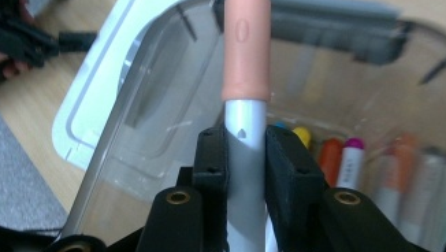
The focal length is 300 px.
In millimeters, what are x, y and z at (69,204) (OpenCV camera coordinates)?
(-158, 81, 297)

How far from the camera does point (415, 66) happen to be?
0.479 feet

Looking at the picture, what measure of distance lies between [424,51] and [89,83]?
1.000 feet

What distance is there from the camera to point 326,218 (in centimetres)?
6.9

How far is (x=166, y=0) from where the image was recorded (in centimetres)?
33.1

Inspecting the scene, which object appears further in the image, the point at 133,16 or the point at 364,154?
the point at 133,16

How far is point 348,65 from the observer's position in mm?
173

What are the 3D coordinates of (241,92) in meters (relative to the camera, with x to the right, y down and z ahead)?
(0.006, -0.011, 0.100)

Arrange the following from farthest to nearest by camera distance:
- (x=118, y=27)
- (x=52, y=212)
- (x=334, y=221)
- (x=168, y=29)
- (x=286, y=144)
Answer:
(x=52, y=212), (x=118, y=27), (x=168, y=29), (x=286, y=144), (x=334, y=221)

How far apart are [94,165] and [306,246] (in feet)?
0.393

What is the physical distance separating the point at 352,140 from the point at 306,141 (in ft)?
0.114

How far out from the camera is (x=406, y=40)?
14.1 cm

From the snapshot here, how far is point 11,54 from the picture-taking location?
0.956 ft

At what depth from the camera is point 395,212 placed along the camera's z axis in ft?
0.722

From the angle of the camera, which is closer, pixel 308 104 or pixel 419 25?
pixel 419 25

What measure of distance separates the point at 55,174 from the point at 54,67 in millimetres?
129

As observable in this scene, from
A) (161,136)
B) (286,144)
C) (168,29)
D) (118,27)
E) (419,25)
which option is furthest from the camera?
(118,27)

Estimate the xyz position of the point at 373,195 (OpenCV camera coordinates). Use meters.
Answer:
(0.118, 0.054, 0.233)

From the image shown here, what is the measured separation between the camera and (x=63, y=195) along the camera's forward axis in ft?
0.989

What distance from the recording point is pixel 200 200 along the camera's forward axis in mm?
71

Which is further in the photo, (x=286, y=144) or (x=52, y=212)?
(x=52, y=212)

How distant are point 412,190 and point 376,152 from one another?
38 mm

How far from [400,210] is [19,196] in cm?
124.3
